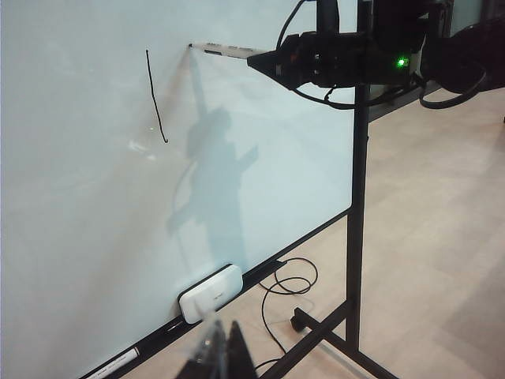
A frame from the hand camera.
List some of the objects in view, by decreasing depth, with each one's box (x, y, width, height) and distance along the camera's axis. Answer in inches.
black cable: [256, 257, 63, 113], 67.3 in
white whiteboard eraser: [178, 265, 65, 59], 26.1 in
whiteboard: [2, 0, 352, 379], 20.6 in

